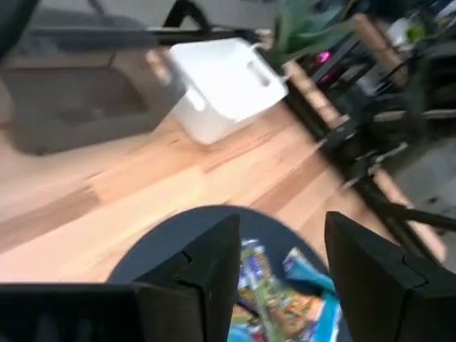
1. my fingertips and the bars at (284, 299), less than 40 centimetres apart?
Yep
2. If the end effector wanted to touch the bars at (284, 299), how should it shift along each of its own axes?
Right 2.2 centimetres, down 22.3 centimetres and forward 21.0 centimetres
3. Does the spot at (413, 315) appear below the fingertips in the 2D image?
Yep
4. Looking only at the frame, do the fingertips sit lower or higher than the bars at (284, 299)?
Higher
